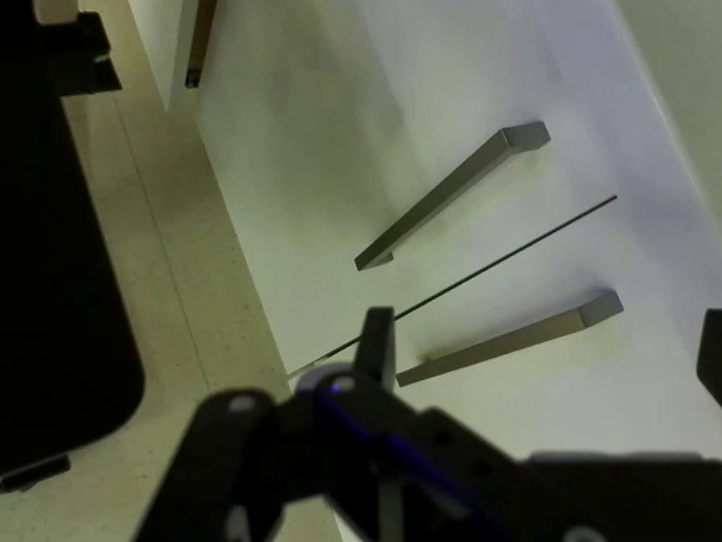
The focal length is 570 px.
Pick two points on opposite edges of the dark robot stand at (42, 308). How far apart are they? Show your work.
Actual size ≈ 18.4 cm
Endpoints: (42, 22), (42, 463)
Apparent size = 463 − 22 = 441 px
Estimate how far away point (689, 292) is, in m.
0.25
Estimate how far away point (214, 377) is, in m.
0.96
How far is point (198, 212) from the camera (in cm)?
102.5
